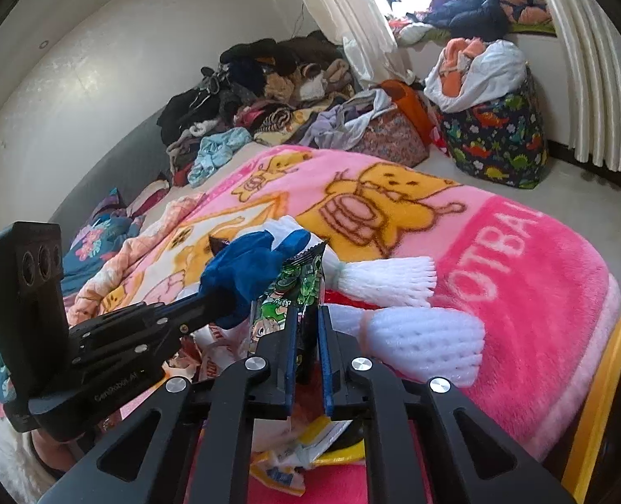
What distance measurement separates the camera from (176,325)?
121 millimetres

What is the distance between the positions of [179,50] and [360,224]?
2.476m

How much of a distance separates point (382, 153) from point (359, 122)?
193mm

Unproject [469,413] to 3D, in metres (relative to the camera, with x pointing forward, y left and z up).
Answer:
(0.050, -0.044, -0.045)

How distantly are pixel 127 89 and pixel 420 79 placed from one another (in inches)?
93.30

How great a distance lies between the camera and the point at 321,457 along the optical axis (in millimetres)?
112

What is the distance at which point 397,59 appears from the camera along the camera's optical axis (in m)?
1.184

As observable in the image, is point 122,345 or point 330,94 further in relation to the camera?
point 330,94

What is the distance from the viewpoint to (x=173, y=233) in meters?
0.664

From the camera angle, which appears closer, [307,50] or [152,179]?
[307,50]

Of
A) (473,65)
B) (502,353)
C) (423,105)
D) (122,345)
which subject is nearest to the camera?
(122,345)

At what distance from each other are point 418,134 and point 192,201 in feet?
4.032

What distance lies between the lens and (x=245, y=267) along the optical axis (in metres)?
0.146

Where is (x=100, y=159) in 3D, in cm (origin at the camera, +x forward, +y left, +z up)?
(157.3, 185.5, 81.5)

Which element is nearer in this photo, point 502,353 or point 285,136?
point 502,353

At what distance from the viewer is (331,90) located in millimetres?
1427

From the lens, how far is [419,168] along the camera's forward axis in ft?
4.045

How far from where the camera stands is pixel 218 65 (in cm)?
135.2

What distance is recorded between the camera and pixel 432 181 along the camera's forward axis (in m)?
0.295

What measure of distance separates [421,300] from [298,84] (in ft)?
5.318

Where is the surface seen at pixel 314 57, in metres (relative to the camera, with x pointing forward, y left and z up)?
(1.314, -0.028, 1.266)

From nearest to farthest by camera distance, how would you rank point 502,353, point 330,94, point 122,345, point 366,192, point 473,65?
point 122,345 < point 502,353 < point 366,192 < point 473,65 < point 330,94

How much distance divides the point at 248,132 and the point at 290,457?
1.525m
